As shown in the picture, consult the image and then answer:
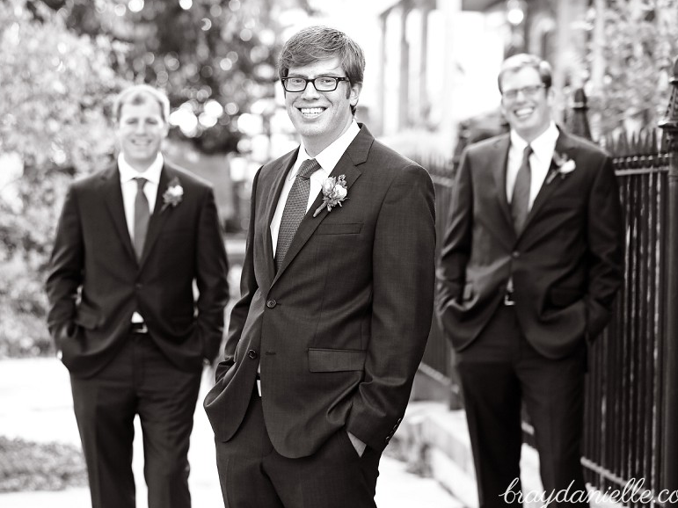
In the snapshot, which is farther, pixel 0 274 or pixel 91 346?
pixel 0 274

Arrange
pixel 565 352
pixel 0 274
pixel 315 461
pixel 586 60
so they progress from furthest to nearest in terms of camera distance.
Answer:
1. pixel 0 274
2. pixel 586 60
3. pixel 565 352
4. pixel 315 461

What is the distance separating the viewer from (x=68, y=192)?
545 centimetres

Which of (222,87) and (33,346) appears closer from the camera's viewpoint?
(33,346)

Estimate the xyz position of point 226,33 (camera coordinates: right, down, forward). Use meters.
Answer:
(-1.78, -3.47, 16.85)

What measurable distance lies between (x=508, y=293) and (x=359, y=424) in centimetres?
204

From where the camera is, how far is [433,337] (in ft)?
30.5

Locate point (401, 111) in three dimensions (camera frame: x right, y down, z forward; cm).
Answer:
(129, -295, 2216)

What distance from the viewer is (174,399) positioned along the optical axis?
5.19 metres

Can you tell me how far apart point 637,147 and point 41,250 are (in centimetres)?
629

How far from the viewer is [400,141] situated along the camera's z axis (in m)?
17.6

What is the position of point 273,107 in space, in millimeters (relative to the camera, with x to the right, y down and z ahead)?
(-1287, -2897, 21158)

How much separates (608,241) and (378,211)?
193cm

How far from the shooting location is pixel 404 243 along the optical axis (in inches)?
136

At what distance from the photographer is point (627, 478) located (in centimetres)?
545

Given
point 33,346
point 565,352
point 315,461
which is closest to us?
point 315,461

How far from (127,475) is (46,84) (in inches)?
151

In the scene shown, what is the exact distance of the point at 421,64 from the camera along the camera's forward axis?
19.5 m

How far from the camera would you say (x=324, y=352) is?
3.42m

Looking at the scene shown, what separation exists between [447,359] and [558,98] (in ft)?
7.57

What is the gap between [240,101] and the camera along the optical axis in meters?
19.8

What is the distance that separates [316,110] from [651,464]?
8.70 feet
